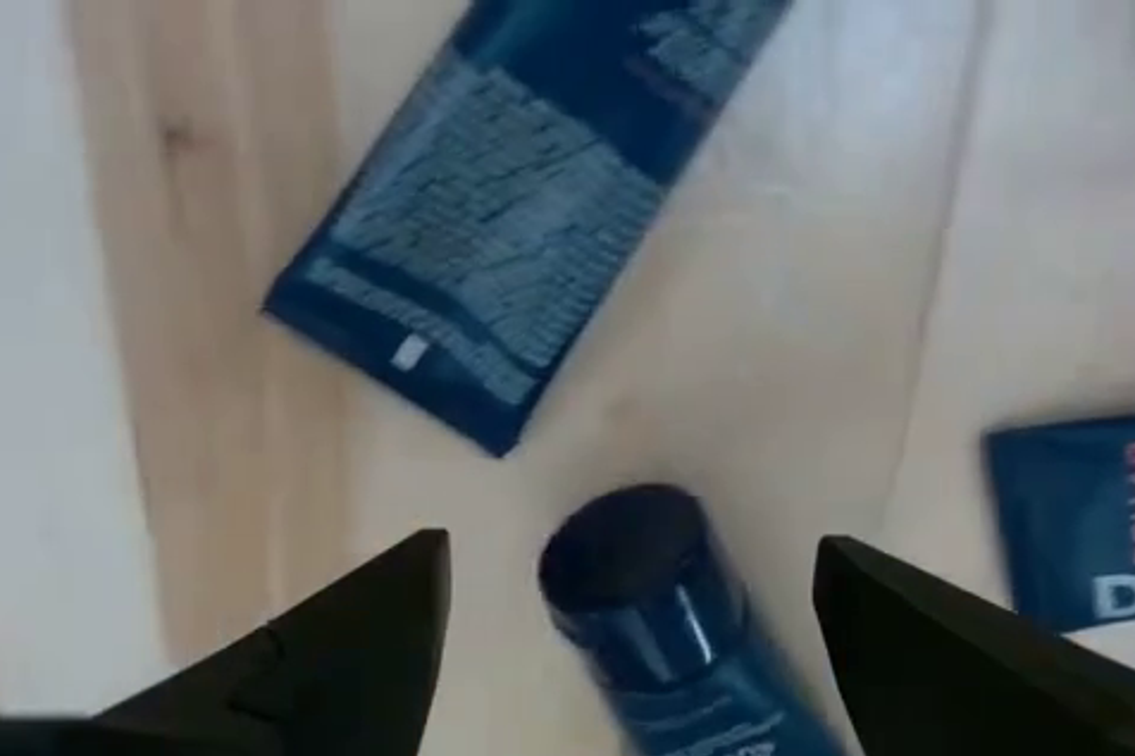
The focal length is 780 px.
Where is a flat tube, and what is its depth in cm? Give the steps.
Location: (511, 203)
Edges: (414, 86), (644, 230)
Span in pixels = sqrt((644 - 414)^2 + (230 - 86)^2) = 271 px
Real span ≈ 3.6 cm
Depth = focal length * real span / span in pixels = 780 * 3.6 / 271 = 10.4 cm
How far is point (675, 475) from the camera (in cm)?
13.6
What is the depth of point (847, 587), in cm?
9.2
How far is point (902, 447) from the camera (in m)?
0.134
